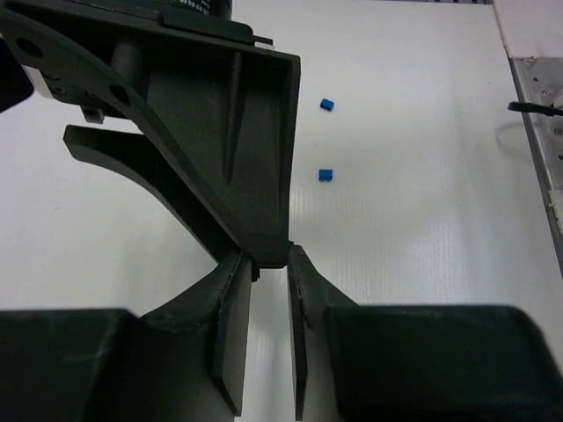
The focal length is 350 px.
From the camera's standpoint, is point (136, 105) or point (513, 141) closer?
point (136, 105)

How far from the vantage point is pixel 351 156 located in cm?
41.3

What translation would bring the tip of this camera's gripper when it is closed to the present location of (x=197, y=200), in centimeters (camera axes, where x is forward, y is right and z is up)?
(2.4, -3.7, 2.4)

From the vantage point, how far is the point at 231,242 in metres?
0.17

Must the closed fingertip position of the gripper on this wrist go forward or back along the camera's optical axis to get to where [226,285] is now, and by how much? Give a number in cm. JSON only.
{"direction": "back", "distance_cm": 5.2}

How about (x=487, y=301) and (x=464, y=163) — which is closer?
(x=487, y=301)

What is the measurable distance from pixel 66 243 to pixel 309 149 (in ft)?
0.96

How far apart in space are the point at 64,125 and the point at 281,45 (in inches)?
12.33

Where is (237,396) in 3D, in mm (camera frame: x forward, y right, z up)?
(94, -13, -51)

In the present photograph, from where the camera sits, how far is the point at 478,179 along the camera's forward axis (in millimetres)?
396

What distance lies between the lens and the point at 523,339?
0.03m

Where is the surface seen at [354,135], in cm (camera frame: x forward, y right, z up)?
(42.6, 8.7, 9.3)

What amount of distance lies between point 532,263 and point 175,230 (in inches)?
14.93

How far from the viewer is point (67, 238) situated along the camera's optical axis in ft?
1.24

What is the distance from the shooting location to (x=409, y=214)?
380mm

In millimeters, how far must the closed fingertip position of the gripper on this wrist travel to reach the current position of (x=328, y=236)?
229

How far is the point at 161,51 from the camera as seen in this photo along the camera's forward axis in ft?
0.41

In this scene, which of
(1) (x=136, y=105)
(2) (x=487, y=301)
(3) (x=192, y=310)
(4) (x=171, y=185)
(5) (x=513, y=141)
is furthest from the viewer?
(5) (x=513, y=141)

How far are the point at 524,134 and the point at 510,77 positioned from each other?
9.4 cm

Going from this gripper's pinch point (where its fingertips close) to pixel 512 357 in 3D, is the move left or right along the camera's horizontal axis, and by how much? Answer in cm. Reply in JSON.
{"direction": "right", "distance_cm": 2.8}

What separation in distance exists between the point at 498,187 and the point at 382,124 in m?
0.15

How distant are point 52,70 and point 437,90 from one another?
1.476ft

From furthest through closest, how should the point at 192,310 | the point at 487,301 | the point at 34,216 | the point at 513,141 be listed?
1. the point at 513,141
2. the point at 34,216
3. the point at 487,301
4. the point at 192,310

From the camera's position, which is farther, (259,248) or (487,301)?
(487,301)

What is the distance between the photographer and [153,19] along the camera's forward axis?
121 millimetres

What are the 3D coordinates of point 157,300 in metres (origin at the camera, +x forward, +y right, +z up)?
(0.347, -0.128, -0.090)

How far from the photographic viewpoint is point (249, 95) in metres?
0.14
